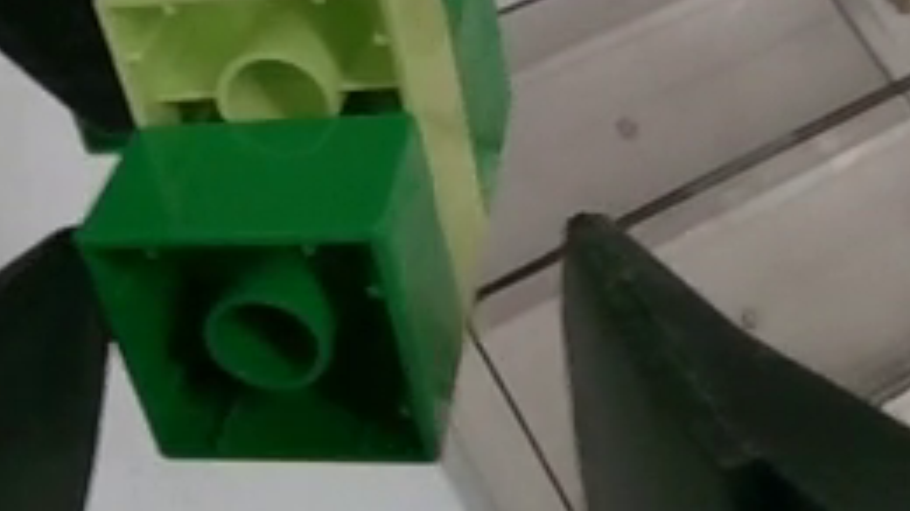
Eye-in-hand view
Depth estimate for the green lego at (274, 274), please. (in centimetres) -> 13.1
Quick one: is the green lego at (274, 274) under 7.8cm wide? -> Yes
